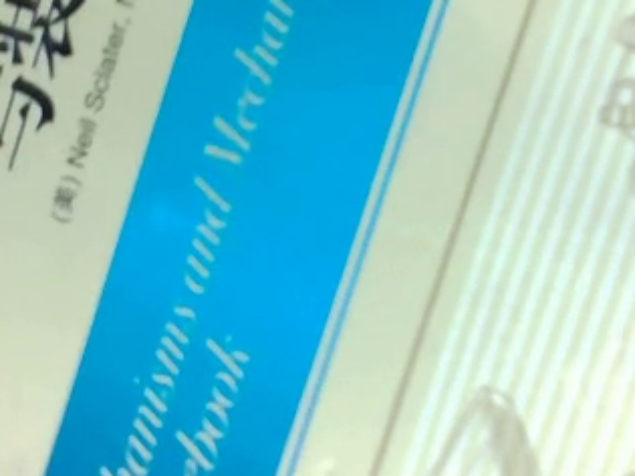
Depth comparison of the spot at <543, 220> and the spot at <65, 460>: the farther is the spot at <65, 460>.
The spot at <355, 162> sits 7.8 in from the camera.
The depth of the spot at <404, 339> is 7.6 in.
